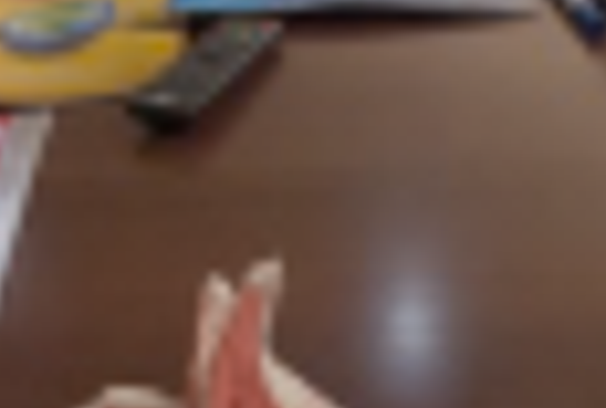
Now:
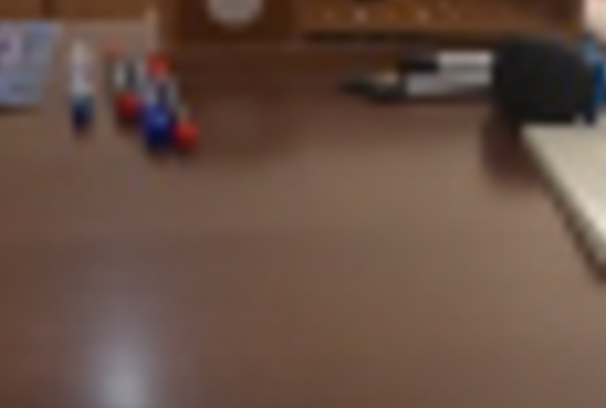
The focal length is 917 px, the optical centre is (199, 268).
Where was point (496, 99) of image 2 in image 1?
out of view
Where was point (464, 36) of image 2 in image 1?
out of view
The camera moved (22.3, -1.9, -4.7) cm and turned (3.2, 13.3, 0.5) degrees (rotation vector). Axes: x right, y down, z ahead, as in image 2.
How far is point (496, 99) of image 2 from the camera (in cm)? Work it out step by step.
Match in image 1: out of view, so can't triangulate
Depth by eye ~ 72.2 cm
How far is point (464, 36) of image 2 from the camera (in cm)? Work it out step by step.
Match in image 1: out of view, so can't triangulate
Depth by eye ~ 80.1 cm
